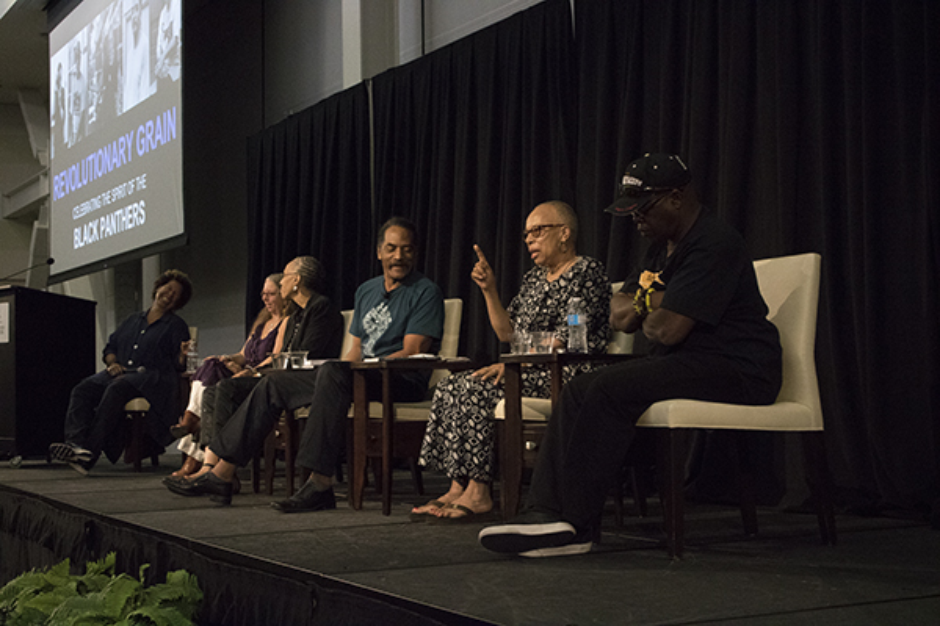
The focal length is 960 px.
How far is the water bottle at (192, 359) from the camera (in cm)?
458.6
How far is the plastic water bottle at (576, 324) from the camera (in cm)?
272.7
